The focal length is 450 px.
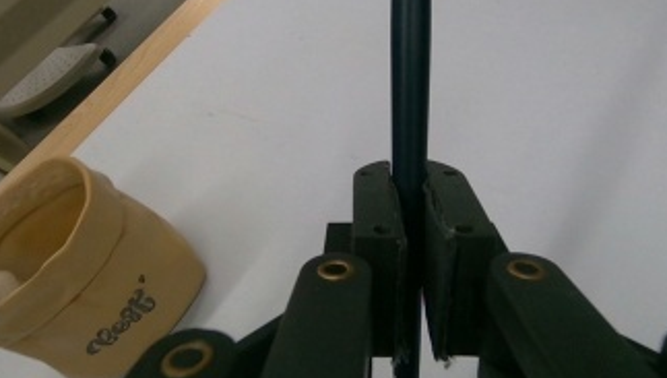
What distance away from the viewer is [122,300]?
0.645 ft

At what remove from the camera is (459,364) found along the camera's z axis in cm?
16.7

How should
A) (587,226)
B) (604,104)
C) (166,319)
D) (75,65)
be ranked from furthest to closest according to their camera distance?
(75,65), (166,319), (604,104), (587,226)

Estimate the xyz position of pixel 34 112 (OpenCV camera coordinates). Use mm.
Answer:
(-1131, -292, 1748)

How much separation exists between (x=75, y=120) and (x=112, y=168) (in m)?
0.13

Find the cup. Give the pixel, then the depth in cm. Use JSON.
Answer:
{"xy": [77, 275], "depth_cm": 17.8}

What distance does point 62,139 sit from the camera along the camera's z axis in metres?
0.41

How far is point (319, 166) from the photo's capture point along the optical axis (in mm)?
244

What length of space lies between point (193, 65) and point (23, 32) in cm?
107.2

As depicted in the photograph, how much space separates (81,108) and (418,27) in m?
0.43

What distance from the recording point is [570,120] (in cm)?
19.6

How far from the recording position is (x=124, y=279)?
19.4cm

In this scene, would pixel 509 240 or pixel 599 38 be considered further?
pixel 599 38

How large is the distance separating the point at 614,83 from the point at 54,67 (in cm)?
185.2

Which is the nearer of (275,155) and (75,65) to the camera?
(275,155)

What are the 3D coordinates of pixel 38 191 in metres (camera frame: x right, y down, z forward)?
(-0.135, 0.001, 0.213)

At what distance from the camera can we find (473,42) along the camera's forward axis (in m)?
0.24

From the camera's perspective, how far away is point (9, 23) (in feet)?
3.64
